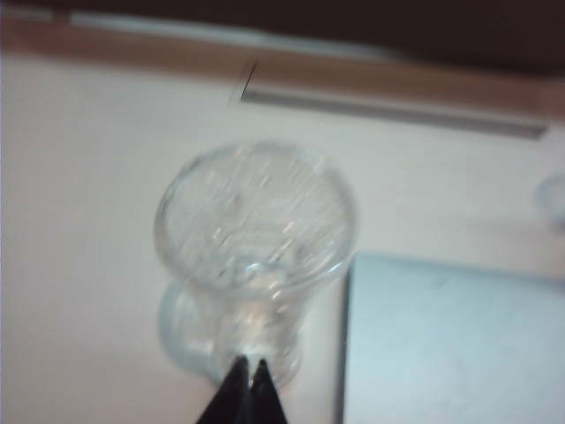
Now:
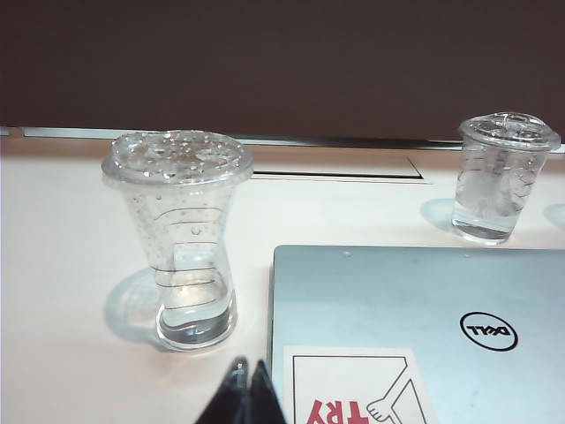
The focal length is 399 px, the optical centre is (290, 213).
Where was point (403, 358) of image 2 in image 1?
out of view
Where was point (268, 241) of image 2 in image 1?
hidden
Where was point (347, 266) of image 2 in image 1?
[441, 293]
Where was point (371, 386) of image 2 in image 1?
out of view
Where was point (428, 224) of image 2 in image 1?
[543, 220]
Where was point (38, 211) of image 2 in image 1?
[87, 153]
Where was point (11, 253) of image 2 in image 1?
[61, 216]
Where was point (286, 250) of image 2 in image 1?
[366, 257]
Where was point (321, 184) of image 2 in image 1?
[411, 137]
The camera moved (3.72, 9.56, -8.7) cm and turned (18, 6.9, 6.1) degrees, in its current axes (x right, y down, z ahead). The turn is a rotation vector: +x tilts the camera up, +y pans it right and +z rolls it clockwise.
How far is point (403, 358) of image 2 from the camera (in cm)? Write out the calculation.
Same point in image 1: out of view, so can't triangulate
Depth ≈ 28.2 cm
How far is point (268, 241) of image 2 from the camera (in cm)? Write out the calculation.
Same point in image 1: hidden, so can't triangulate
Depth ≈ 44.5 cm
